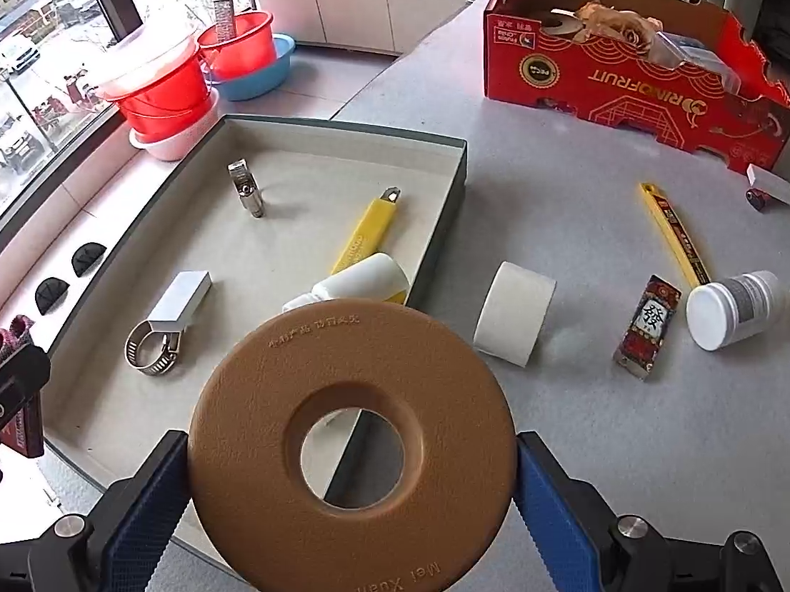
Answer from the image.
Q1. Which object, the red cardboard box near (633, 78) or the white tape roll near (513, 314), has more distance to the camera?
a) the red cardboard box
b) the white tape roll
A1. a)

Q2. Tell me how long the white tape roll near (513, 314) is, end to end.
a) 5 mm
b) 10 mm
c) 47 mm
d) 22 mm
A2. c)

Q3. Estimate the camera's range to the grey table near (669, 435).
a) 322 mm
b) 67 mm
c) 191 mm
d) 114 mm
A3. c)

